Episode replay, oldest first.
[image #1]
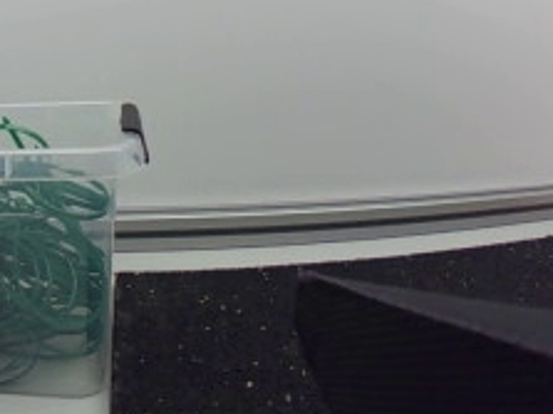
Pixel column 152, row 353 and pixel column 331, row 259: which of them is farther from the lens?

Comparing pixel column 152, row 353 with pixel column 331, row 259, the object at greater depth is pixel column 331, row 259.

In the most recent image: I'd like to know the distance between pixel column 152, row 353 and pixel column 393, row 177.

Taking depth into account, pixel column 152, row 353 and pixel column 393, row 177 are 42.0 centimeters apart.

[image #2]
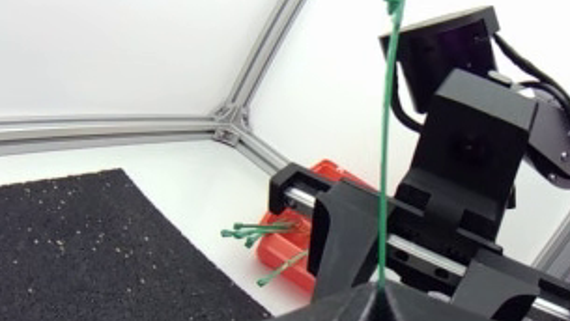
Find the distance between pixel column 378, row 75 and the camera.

Pixel column 378, row 75 has a depth from the camera of 80.1 centimeters.

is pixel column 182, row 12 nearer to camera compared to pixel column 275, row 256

nope

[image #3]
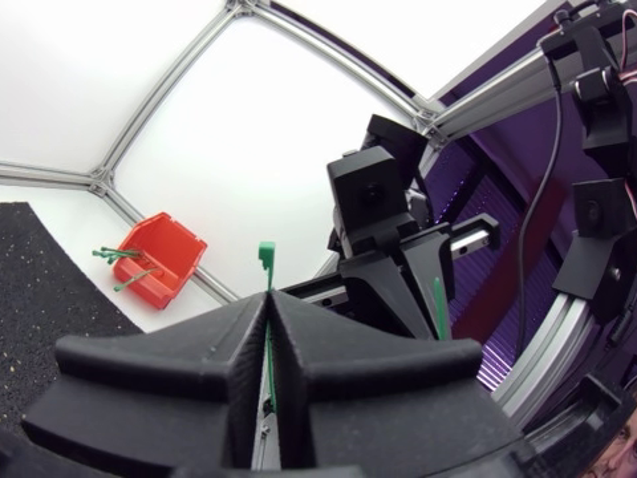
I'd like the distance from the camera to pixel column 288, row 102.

Measured from the camera, pixel column 288, row 102 is 78.6 centimeters away.

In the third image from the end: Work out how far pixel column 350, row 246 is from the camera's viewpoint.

Looking through the camera, pixel column 350, row 246 is about 63.9 centimeters away.

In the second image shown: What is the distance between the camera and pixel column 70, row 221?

The z-distance from the camera to pixel column 70, row 221 is 45.7 centimeters.

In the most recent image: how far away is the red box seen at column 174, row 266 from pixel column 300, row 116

Going straight from pixel column 300, row 116 to the red box seen at column 174, row 266 covers 53.1 centimeters.

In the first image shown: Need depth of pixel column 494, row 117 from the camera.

The depth of pixel column 494, row 117 is 72.7 centimeters.

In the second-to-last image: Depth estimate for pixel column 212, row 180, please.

The camera sees pixel column 212, row 180 at a depth of 75.5 centimeters.

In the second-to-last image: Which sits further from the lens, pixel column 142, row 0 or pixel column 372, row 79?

Out of pixel column 372, row 79 and pixel column 142, row 0, the one further from the camera is pixel column 372, row 79.

